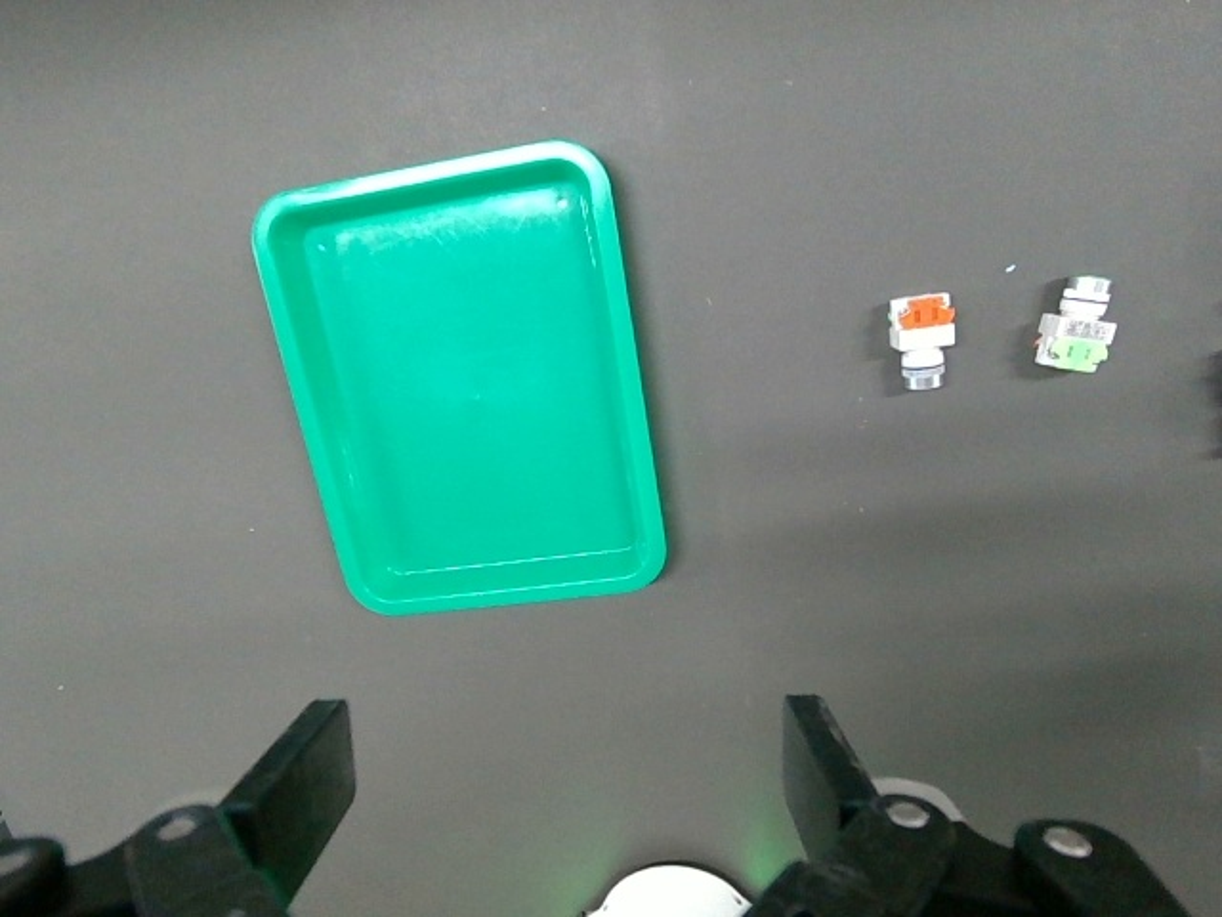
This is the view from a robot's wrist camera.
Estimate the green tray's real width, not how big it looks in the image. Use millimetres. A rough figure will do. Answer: 260mm.
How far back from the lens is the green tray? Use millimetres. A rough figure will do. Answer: 552mm.
